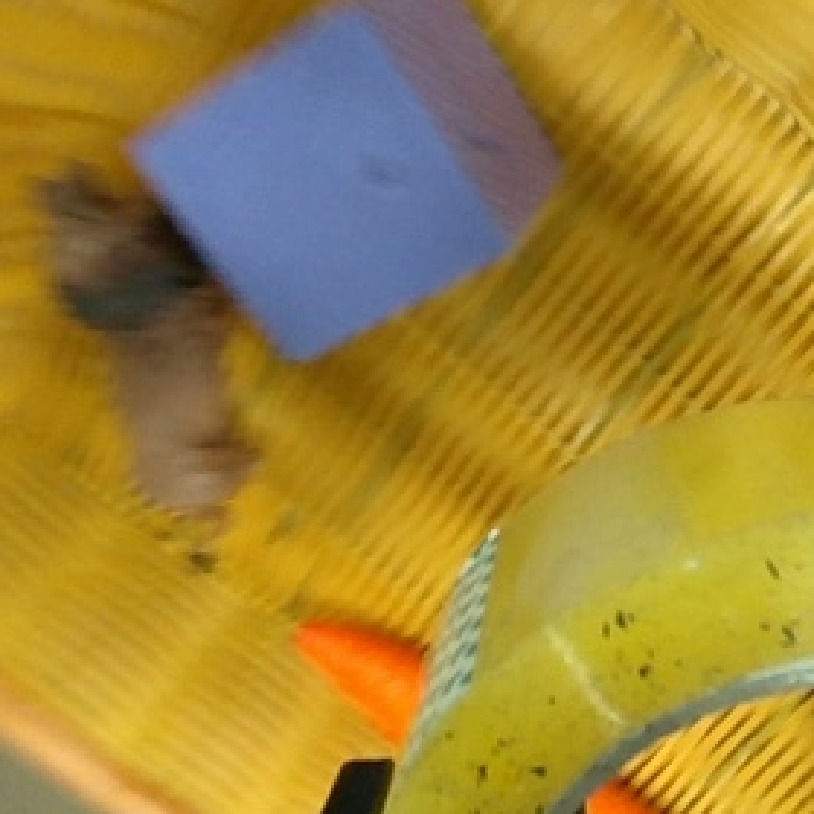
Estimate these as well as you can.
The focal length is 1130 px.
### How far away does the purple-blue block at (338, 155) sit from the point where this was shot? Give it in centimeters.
23 cm

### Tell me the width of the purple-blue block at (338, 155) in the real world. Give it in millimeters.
82 mm

